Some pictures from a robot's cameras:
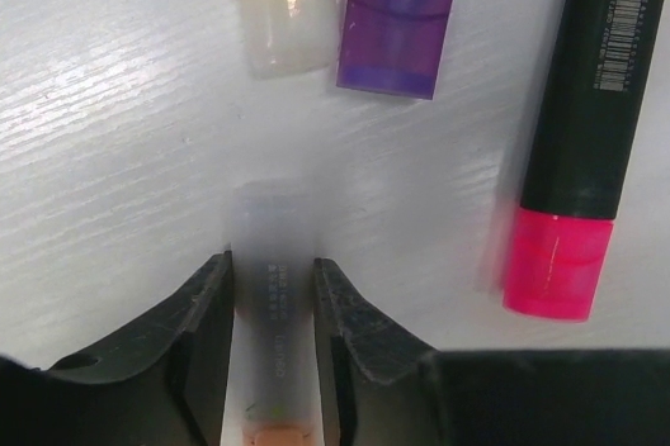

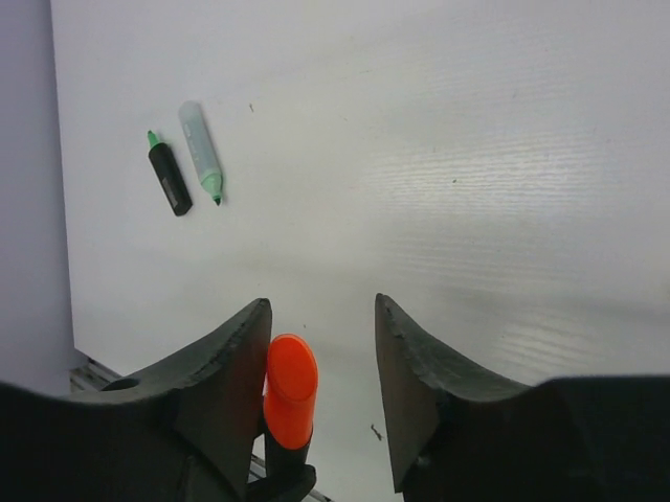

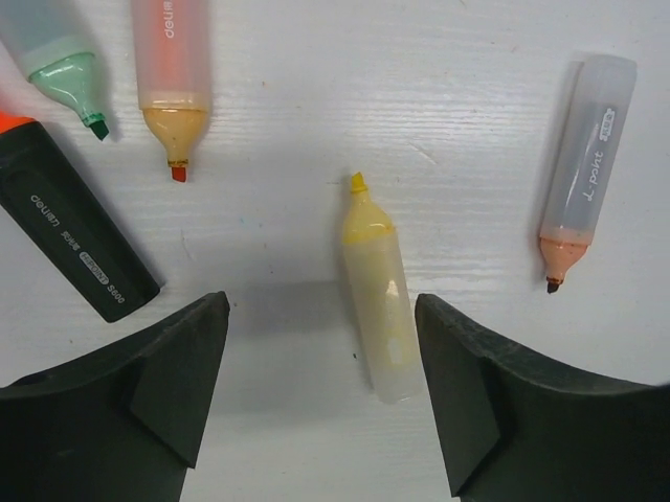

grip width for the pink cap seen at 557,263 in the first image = 0.027 meters
